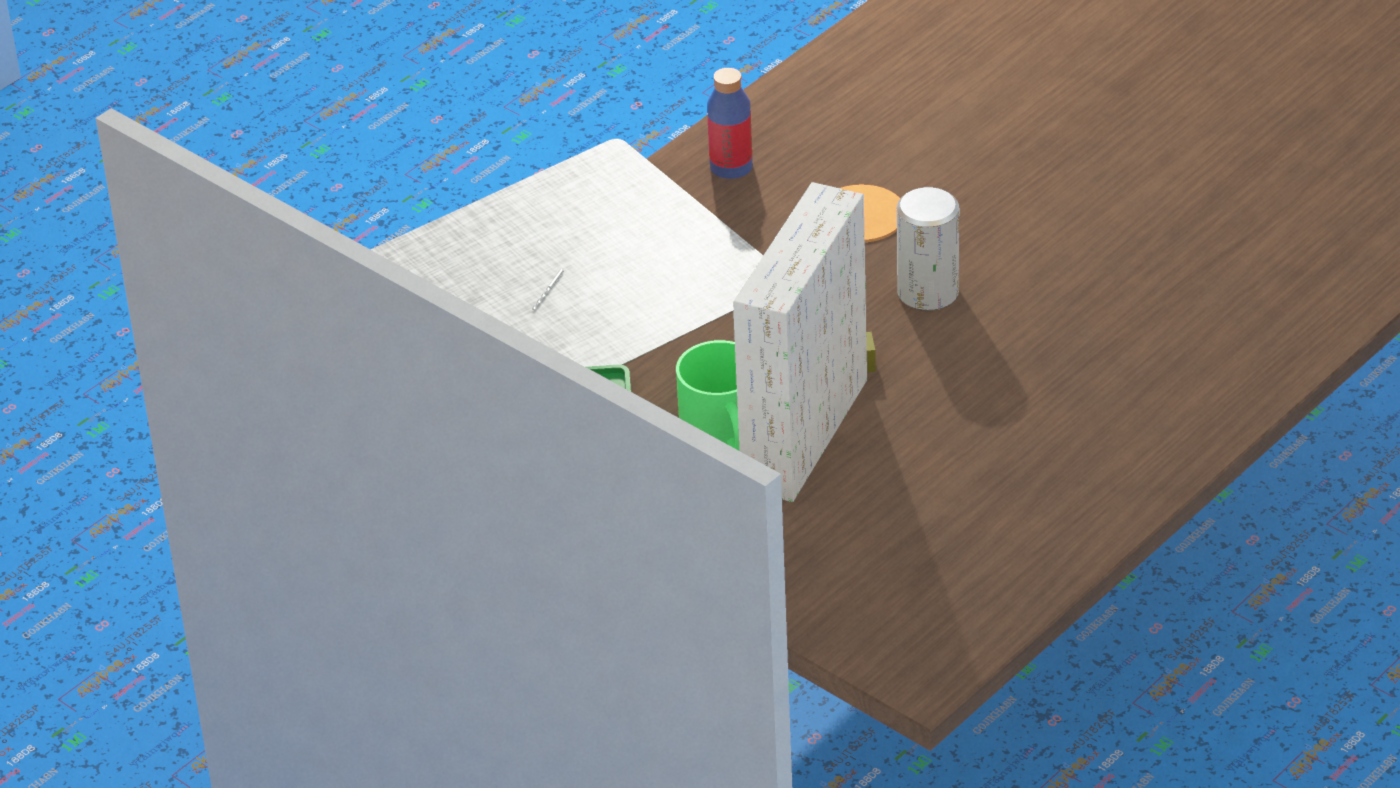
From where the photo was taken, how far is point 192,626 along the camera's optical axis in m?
4.17

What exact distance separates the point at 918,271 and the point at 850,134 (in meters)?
0.33

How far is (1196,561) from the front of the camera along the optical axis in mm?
4843

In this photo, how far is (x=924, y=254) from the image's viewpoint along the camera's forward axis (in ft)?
13.74

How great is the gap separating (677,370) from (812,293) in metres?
0.20

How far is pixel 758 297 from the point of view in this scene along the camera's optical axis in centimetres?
387.9

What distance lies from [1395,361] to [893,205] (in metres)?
1.02

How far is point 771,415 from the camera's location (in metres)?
3.95

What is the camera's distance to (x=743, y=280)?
429.3cm

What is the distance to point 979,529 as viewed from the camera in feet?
13.05

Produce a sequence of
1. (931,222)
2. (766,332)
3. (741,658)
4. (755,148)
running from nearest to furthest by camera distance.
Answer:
(741,658), (766,332), (931,222), (755,148)

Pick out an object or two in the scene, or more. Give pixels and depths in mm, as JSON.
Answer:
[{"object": "box", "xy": [802, 335], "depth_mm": 3921}]

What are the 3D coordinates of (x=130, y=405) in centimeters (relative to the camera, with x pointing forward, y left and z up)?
(514.8, 74.0, -1.5)

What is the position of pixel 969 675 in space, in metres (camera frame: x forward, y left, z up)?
(3.821, -0.260, -0.271)

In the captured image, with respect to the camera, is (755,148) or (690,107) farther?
(690,107)

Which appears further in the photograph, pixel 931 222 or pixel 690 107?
pixel 690 107

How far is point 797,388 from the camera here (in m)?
3.94

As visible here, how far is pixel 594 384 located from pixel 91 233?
2.14 m
